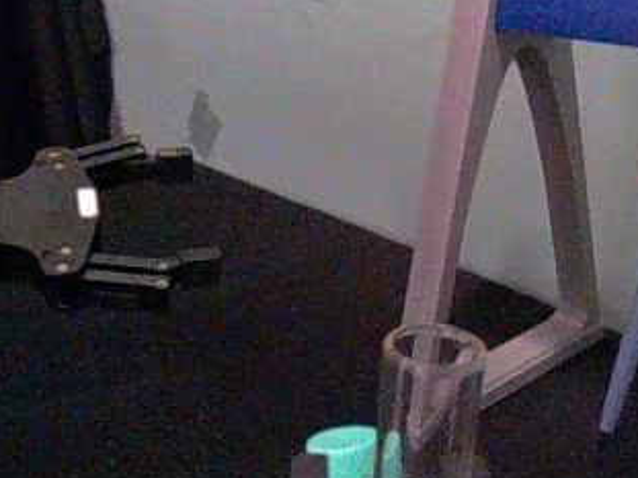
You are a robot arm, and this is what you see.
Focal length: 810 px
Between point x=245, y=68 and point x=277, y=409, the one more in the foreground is point x=277, y=409.
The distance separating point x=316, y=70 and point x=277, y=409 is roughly three hundred thirty-six millimetres.
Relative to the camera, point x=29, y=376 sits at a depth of five hundred millimetres.
